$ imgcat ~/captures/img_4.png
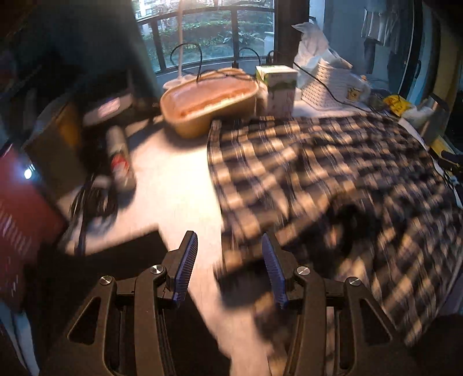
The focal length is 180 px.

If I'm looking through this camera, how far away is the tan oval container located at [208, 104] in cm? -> It's about 24.6 cm away.
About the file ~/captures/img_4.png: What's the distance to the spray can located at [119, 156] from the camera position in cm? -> 19.5 cm, roughly.
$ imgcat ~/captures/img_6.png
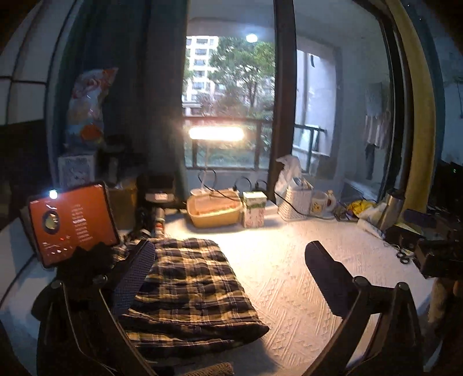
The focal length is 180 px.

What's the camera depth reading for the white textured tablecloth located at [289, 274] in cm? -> I'd estimate 36.3 cm.
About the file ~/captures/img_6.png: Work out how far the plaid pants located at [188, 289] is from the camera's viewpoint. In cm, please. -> 26.2 cm, roughly.
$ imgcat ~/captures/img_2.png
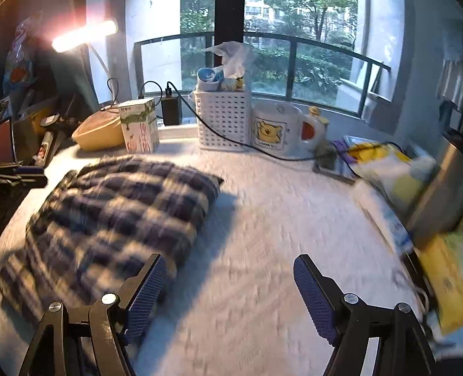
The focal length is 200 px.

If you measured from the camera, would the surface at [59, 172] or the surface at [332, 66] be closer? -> Going with the surface at [59, 172].
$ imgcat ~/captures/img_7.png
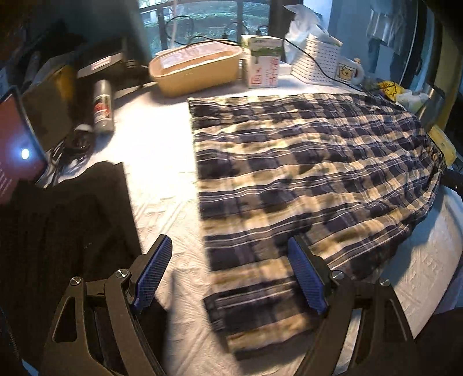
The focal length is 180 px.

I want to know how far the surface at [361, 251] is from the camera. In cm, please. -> Its depth is about 10.0 cm.
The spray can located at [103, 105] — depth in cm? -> About 18.3 cm from the camera.
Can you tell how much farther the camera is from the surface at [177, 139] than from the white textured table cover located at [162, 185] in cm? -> About 3.8 cm.
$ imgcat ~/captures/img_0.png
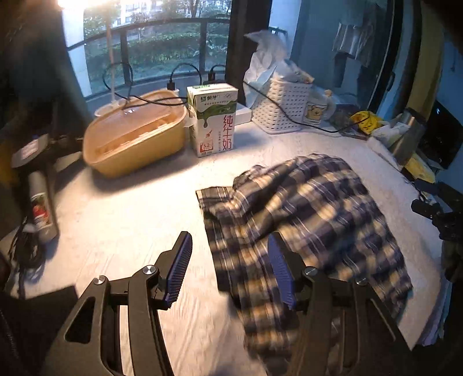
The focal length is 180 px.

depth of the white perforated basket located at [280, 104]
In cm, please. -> Around 30.5 cm.
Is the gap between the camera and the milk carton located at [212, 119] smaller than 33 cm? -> Yep
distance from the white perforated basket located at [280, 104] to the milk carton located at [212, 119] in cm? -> My estimate is 14.9 cm.
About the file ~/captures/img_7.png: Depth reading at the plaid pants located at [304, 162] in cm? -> Close to 16.7 cm.
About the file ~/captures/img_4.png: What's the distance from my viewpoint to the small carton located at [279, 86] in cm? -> Looks like 25.5 cm.
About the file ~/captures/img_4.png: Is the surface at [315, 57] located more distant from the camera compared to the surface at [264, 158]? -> Yep
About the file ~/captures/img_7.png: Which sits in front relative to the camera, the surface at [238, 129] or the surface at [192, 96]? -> The surface at [238, 129] is nearer the lens.
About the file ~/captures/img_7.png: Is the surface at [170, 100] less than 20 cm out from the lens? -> Nope
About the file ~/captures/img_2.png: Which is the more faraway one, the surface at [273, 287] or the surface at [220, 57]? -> The surface at [220, 57], it's more distant.
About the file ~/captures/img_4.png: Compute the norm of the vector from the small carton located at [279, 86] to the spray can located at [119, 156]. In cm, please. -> Estimated: 26.8 cm.
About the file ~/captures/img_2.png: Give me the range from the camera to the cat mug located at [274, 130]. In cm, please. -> Around 33.8 cm.
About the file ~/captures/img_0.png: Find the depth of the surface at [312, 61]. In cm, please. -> The depth is 148.6 cm.
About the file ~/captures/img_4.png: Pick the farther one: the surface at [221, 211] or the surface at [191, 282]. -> The surface at [221, 211], I'd say.
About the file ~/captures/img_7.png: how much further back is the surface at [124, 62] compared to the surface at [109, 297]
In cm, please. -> Around 13.7 cm deeper.
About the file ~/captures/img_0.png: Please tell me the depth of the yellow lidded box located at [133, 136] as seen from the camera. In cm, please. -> Somewhere near 21.2 cm.
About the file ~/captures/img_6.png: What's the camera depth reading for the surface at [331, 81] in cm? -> I'd estimate 177.3 cm.
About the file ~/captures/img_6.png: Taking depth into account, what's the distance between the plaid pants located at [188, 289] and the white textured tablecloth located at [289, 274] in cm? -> Best guess: 23.2 cm.
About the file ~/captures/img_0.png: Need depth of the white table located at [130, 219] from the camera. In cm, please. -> Close to 19.5 cm.
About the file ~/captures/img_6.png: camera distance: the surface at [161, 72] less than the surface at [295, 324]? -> Nope
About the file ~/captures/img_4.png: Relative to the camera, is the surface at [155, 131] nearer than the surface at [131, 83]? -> Nope
